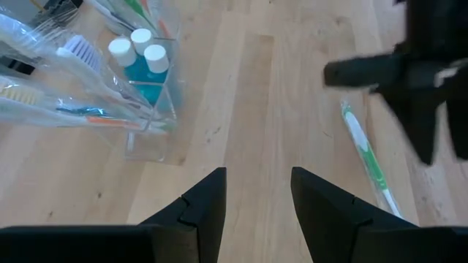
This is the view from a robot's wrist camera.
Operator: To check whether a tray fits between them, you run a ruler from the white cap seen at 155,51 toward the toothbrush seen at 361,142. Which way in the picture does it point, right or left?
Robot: Right
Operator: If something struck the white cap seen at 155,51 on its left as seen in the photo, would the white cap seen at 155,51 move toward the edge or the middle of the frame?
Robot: The middle
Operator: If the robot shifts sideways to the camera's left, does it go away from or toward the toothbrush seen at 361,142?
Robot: Away from
